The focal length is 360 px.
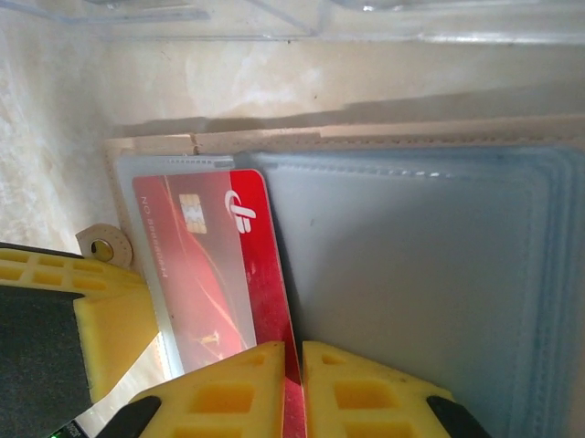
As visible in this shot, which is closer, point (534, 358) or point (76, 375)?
point (534, 358)

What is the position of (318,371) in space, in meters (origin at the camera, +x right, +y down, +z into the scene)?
(0.005, 0.030, 0.073)

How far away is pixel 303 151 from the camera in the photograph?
82 mm

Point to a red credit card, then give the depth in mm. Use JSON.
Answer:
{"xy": [265, 255], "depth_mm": 89}

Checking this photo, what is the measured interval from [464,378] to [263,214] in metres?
0.054

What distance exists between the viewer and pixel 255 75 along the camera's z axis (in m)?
0.086

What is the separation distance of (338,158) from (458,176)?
0.079ft

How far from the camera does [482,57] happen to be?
5.6cm

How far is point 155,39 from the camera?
0.350 ft

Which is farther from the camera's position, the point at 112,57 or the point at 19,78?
the point at 19,78

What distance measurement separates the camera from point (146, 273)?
0.427 feet

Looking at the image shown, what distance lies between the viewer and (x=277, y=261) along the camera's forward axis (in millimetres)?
87

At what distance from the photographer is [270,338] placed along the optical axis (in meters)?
0.097

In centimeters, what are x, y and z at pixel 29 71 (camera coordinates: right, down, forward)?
(-13.0, -7.5, 17.6)

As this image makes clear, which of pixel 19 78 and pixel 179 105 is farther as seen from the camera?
pixel 19 78

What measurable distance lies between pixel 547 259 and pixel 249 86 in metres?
0.072

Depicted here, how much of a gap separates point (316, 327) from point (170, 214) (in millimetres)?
60

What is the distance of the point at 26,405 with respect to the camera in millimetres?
102
